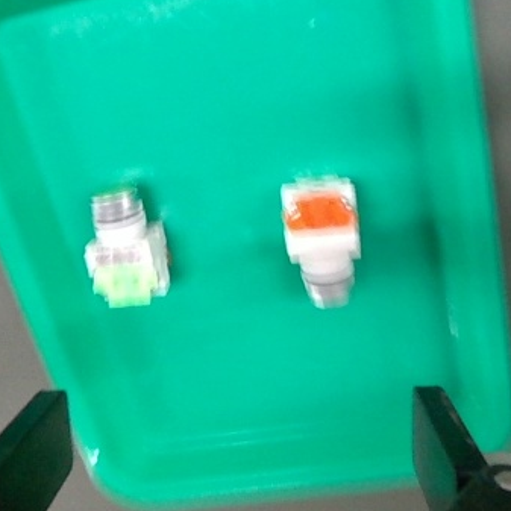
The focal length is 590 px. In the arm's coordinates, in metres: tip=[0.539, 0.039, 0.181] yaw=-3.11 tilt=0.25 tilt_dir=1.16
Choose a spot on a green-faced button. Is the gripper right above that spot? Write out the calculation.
Green-faced button: at (125, 263)
Going straight down, the gripper lands at: (290, 238)
Gap right in the picture: about -0.090 m
Gap up in the picture: about -0.016 m
Picture right, in the arm's axes = (cos(yaw), sin(yaw)) = (cos(-3.11), sin(-3.11)) = (-1.000, -0.032)
Picture up, in the arm's axes = (-sin(yaw), cos(yaw)) = (0.032, -1.000)
Move = gap right * picture right + gap up * picture up = -0.090 * (-1.000, -0.032) + (-0.016) * (0.032, -1.000) = (0.089, 0.019) m
New position = tip + move = (0.539, 0.039) + (0.089, 0.019) = (0.628, 0.058) m
Length of the move = sqrt(0.089^2 + 0.019^2) = 0.091 m
Lined up (within 0.02 m)? 0.091 >= 0.02, so no
